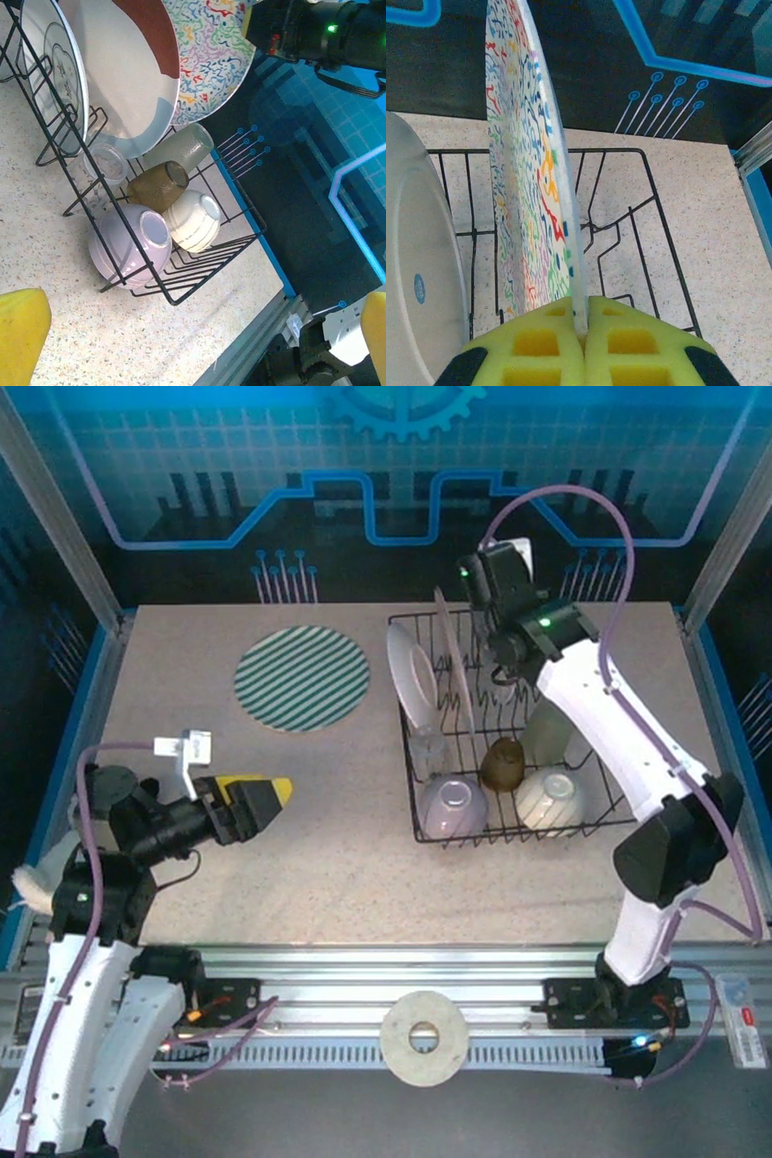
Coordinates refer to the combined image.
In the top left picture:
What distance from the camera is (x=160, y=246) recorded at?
0.391 m

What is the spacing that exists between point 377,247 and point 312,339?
357 mm

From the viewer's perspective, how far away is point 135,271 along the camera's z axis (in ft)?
1.125

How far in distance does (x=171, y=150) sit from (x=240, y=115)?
43.5 cm

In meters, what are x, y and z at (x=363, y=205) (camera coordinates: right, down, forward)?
(0.414, 0.030, 0.749)

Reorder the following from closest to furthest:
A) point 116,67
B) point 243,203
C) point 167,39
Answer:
1. point 167,39
2. point 116,67
3. point 243,203

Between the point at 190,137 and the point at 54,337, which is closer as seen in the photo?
the point at 54,337

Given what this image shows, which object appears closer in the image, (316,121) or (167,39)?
(167,39)

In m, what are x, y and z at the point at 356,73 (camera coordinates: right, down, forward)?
(0.394, -0.287, 0.738)

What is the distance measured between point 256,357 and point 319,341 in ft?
0.423

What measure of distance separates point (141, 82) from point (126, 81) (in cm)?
2.6

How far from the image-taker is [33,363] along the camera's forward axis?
0.089 meters

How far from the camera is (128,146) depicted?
0.460m

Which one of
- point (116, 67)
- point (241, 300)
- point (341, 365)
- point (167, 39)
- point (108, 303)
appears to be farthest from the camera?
point (241, 300)

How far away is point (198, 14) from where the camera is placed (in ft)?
1.397

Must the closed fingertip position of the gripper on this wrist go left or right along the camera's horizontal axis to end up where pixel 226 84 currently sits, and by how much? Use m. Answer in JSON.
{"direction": "right", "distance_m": 0.043}

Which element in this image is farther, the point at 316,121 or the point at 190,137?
the point at 316,121

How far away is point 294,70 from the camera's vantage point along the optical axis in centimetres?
81.5

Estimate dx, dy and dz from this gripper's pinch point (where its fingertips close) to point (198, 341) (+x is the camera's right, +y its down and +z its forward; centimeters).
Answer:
(0.5, 19.3, 38.5)

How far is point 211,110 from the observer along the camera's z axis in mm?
445

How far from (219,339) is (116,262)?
0.828 feet

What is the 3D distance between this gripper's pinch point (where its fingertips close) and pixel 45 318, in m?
0.047

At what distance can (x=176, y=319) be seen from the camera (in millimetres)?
469

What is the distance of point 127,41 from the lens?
0.406 metres

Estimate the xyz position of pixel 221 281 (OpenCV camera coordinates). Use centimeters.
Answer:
(5.5, 17.1, 60.4)

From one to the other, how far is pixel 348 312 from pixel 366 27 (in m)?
0.400

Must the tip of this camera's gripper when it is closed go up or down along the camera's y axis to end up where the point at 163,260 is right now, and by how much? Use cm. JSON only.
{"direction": "down", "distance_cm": 5.2}
